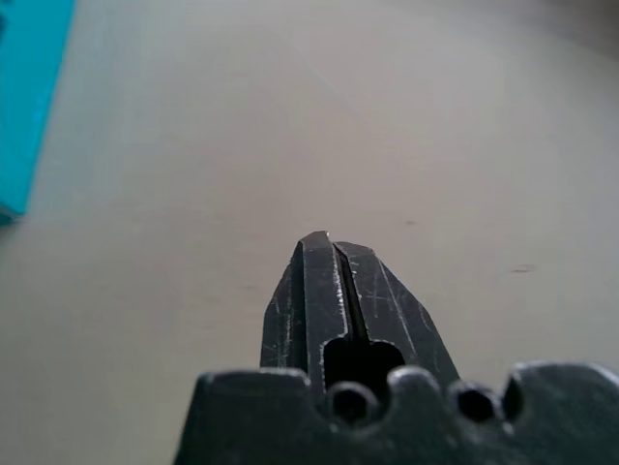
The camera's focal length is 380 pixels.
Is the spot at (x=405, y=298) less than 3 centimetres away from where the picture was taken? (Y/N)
N

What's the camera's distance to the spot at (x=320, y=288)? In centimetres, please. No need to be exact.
The spot at (x=320, y=288) sits about 7 centimetres away.

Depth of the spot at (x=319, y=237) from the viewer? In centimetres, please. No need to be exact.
Approximately 9 centimetres.

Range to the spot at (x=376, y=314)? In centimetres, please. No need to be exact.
The depth is 7 centimetres.

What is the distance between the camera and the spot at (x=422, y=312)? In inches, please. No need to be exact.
That's 3 inches.

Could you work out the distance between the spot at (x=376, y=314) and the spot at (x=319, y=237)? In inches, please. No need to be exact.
About 1 inch apart.

